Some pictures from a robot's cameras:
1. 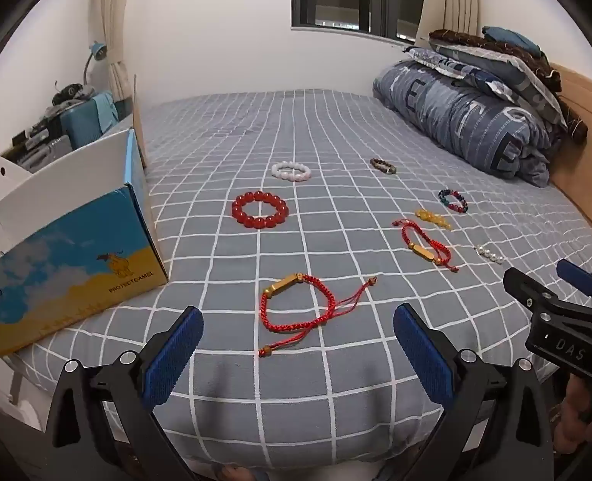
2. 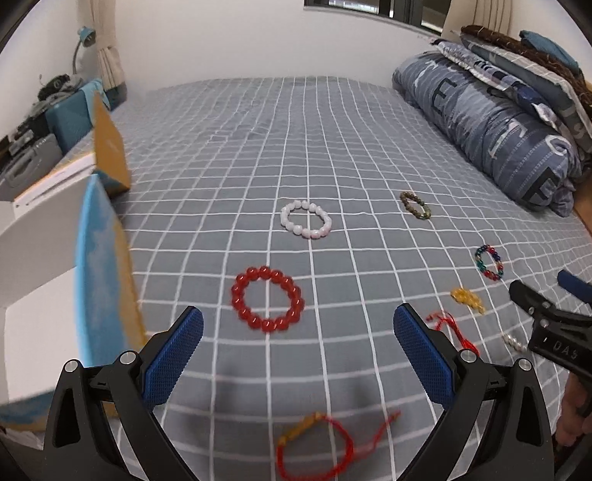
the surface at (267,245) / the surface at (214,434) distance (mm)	216
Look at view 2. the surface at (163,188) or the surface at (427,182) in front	surface at (163,188)
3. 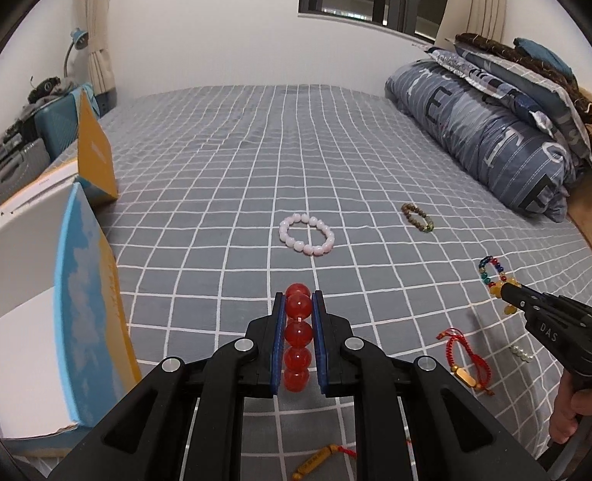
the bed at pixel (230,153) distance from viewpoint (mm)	491
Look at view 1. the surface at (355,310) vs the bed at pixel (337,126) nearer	surface at (355,310)
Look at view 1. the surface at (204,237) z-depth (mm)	262
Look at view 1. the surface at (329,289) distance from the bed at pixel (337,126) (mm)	720
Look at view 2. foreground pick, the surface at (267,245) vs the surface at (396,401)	surface at (396,401)
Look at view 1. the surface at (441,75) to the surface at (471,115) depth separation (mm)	137
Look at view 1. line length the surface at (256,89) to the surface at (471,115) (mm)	1029
